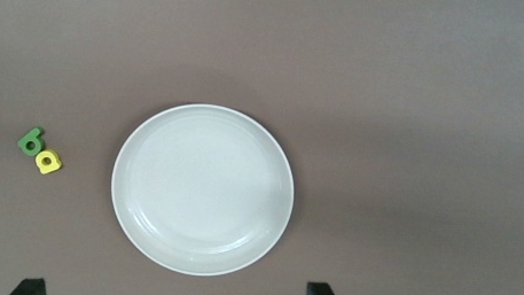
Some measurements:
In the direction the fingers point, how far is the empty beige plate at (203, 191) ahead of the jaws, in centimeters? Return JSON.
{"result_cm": 34}

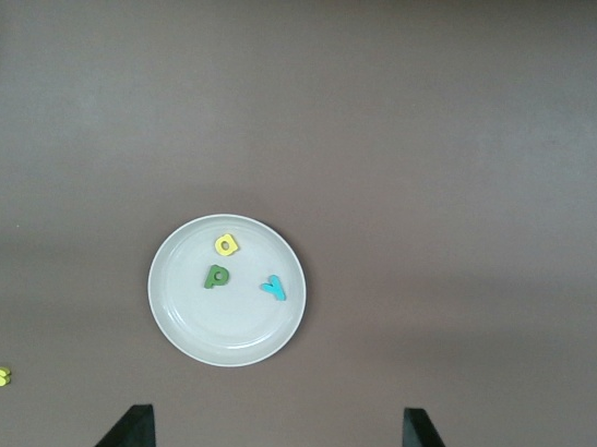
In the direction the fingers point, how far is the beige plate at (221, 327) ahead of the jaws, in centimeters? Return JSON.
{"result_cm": 39}

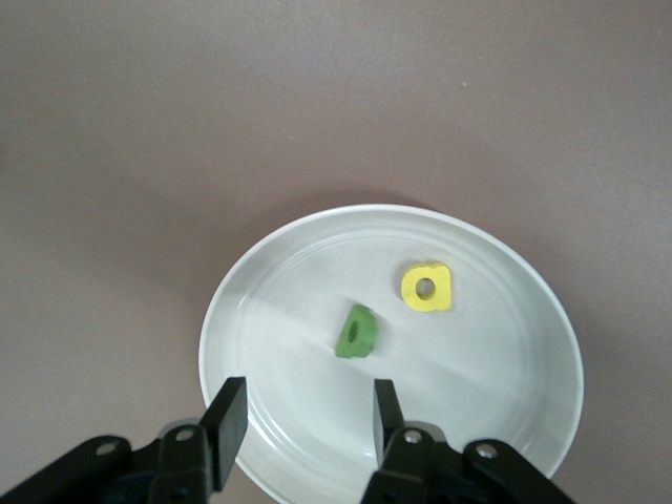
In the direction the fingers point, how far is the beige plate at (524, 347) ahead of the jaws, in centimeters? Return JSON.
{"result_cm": 4}

